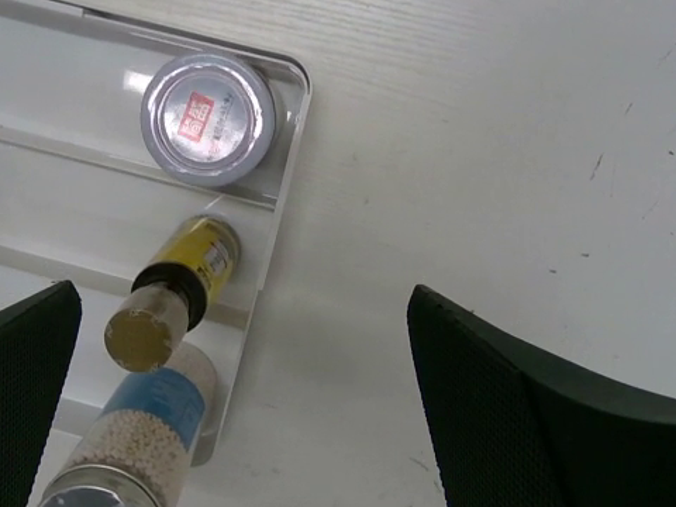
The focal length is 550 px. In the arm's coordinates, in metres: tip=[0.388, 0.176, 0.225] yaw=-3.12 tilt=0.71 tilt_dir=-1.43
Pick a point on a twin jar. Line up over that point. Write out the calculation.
Twin jar: at (207, 117)
Spot straight below the gripper: (284, 208)
Gap right in the image ≈ -0.032 m
Gap up in the image ≈ 0.049 m
Image right, in the arm's axes = (cos(yaw), sin(yaw)) = (cos(-3.12), sin(-3.12)) = (-1.000, -0.022)
Image up, in the arm's axes = (-sin(yaw), cos(yaw)) = (0.022, -1.000)
Move = gap right × image right + gap up × image up = -0.032 × (-1.000, -0.022) + 0.049 × (0.022, -1.000) = (0.033, -0.048) m
Target = tip + move = (0.388, 0.176) + (0.033, -0.048) = (0.421, 0.128) m
Length of the move = √(0.033² + (-0.048)²) = 0.058 m
Lined up before moving (within 0.02 m)? 0.058 ≥ 0.02, so no
